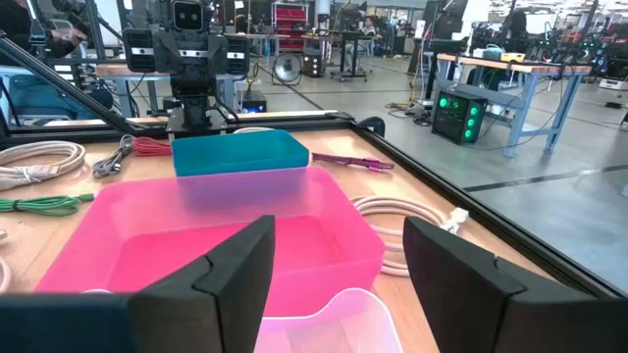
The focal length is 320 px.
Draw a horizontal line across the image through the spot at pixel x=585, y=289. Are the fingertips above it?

yes

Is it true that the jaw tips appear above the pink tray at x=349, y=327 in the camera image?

yes

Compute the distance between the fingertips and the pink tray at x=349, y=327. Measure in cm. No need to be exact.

20 cm

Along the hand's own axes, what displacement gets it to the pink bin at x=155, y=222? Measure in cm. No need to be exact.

20 cm left, 13 cm down, 24 cm forward

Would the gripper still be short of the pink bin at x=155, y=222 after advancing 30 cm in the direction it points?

no

